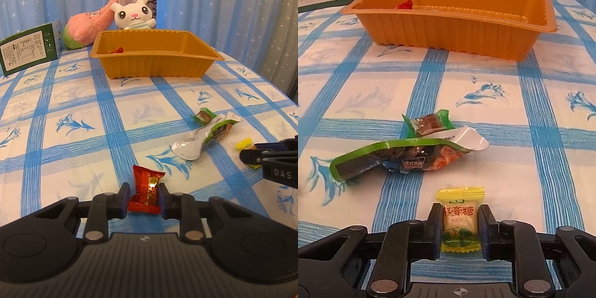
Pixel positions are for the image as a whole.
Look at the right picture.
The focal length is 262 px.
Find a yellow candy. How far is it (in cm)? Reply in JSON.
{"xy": [460, 223], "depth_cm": 13.5}
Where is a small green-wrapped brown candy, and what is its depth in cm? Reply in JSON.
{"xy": [430, 123], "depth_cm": 21.2}
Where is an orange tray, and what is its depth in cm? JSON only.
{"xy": [447, 27], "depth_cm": 28.7}
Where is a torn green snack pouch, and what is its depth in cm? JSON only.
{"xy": [398, 160], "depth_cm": 17.8}
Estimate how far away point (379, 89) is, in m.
0.268
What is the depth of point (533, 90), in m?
0.270
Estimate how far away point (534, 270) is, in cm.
6.3
